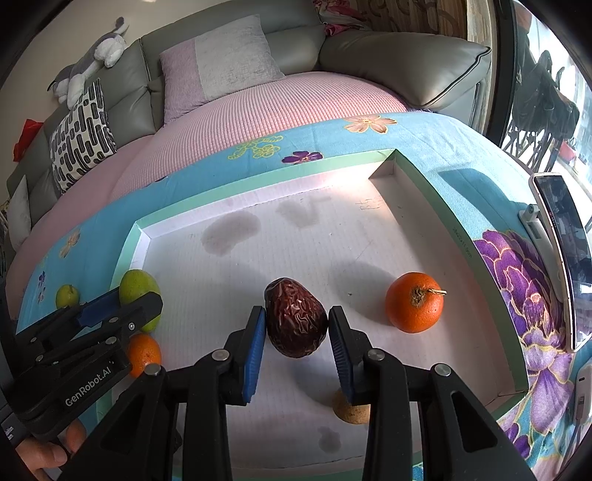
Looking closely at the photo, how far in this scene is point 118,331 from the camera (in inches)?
3.86

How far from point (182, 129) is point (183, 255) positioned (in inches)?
16.59

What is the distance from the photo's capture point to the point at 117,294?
0.494 ft

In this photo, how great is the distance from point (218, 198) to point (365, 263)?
0.148 meters

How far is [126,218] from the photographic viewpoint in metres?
0.275

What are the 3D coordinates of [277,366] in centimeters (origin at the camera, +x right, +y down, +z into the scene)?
(-1.1, 7.0, 12.9)

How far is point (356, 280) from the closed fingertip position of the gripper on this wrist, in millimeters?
51

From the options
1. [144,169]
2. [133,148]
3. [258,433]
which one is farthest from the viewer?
[133,148]

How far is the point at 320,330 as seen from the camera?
0.112m

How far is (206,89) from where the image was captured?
1.675 ft

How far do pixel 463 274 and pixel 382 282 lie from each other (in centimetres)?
6.3

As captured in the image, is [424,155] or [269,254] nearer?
[269,254]

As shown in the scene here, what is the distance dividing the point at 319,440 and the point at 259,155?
0.306 meters

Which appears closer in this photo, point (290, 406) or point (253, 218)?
point (290, 406)

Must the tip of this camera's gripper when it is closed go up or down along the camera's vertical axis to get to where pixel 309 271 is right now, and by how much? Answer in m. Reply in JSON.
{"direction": "up", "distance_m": 0.024}

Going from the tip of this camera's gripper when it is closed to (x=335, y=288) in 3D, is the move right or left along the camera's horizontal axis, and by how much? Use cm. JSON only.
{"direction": "right", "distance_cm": 2.7}

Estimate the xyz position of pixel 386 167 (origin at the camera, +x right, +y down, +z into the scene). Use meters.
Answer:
(0.091, -0.087, 0.202)

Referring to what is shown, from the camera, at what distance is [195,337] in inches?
5.87

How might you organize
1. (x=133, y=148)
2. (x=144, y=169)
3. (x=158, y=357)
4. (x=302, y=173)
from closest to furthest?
(x=158, y=357) < (x=302, y=173) < (x=144, y=169) < (x=133, y=148)

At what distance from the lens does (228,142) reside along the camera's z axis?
353 millimetres

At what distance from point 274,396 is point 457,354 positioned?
118mm

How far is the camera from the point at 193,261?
7.59 inches

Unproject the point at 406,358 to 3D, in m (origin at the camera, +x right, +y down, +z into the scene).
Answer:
(0.068, 0.063, 0.115)

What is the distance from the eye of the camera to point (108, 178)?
48.6 cm

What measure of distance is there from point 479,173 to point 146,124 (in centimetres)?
106.9

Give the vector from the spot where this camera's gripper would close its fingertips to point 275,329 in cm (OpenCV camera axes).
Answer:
(-1.1, 0.1, -2.0)
